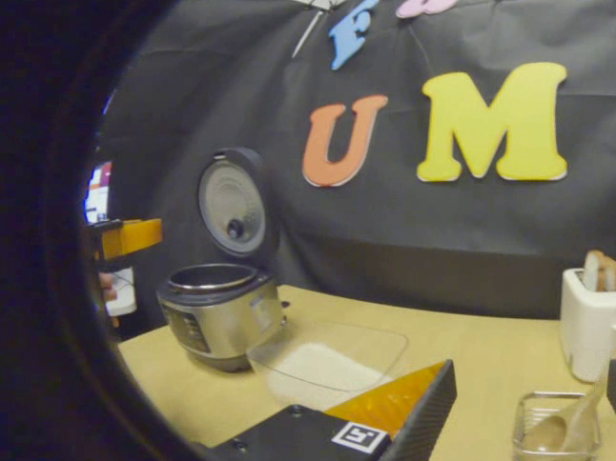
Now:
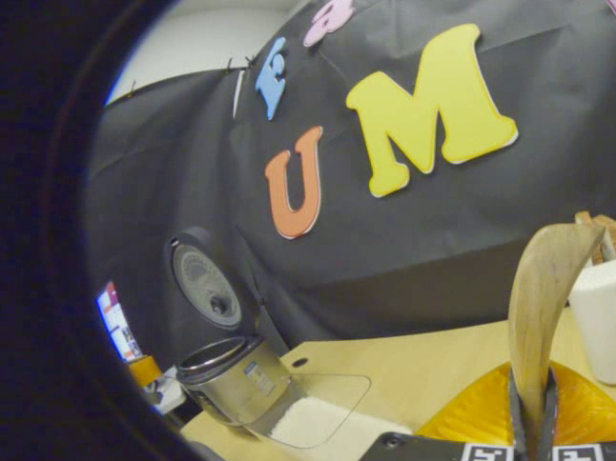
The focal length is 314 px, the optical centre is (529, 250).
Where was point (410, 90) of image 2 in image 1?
[487, 102]
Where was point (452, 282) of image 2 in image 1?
[460, 273]
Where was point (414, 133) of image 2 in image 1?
[477, 140]
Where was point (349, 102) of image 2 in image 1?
[426, 88]
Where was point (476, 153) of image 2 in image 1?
[525, 177]
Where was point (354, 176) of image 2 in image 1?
[405, 154]
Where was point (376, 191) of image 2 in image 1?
[422, 175]
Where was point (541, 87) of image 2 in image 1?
[598, 142]
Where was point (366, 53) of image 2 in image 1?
[457, 51]
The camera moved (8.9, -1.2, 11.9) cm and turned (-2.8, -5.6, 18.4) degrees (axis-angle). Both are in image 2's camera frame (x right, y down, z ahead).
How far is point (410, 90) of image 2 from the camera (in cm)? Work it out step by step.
Same point in image 1: (487, 102)
Lens distortion: too large to triangulate
Depth by eye ~ 55.0 cm
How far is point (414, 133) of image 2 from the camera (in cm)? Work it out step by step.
Same point in image 1: (477, 140)
Lens distortion: too large to triangulate
Depth by eye ~ 57.4 cm
